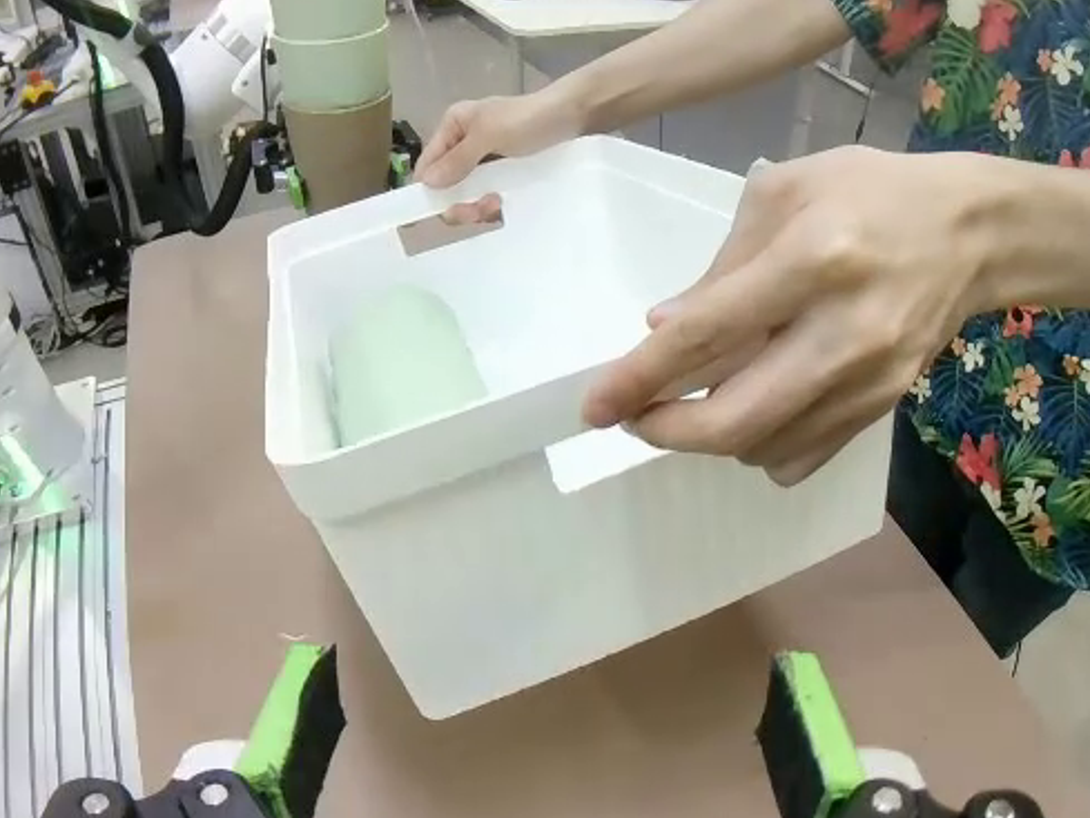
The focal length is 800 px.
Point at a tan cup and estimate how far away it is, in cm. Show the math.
Location: (337, 145)
Edge pixels: (295, 160), (388, 149)
Apparent span = √((388 - 295)² + (160 - 149)²) = 94 px
Real span ≈ 7.5 cm
Depth = focal length · real span / apparent span = 800 · 7.5 / 94 = 63.8 cm
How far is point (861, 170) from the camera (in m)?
0.217
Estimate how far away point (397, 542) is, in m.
0.296
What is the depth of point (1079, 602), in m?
1.490
